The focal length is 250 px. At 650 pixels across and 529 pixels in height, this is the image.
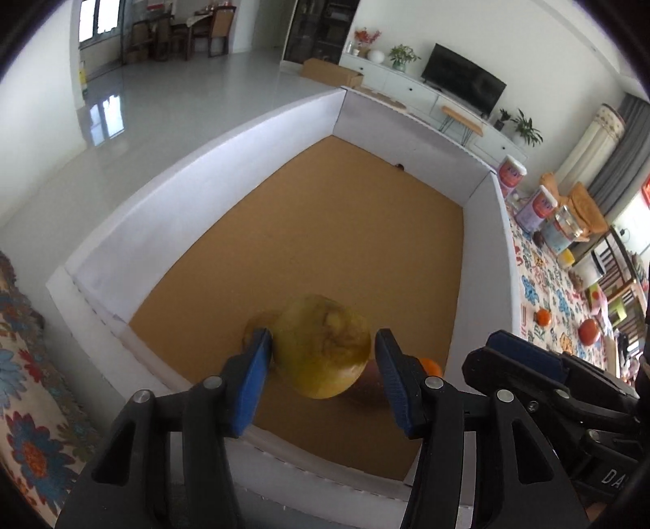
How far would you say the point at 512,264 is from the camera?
20.3 cm

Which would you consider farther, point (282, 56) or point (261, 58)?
point (261, 58)

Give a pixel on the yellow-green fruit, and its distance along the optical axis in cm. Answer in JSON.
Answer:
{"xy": [323, 346], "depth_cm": 9.5}

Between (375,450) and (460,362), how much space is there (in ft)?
0.384

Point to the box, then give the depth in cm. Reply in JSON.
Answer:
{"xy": [133, 252], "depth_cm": 15.2}

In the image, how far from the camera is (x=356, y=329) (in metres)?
0.102

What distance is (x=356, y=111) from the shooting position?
0.375 m

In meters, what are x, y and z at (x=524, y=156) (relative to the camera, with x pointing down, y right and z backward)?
(-1.244, 2.224, -1.870)

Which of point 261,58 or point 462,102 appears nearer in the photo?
point 462,102

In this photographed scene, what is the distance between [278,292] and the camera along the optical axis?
23.3 cm

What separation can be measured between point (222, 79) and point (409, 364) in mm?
2872

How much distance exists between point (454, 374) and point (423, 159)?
34.9 cm

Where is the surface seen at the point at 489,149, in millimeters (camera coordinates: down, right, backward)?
(-1310, 1837, -2063)

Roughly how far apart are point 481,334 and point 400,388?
7.01 inches

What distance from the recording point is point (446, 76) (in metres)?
1.848

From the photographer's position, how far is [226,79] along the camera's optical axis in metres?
1.884

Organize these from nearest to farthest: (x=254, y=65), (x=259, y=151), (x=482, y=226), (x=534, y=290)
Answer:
(x=259, y=151) → (x=482, y=226) → (x=534, y=290) → (x=254, y=65)

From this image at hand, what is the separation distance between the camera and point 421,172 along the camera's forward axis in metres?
0.404

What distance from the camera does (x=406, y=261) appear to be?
296mm
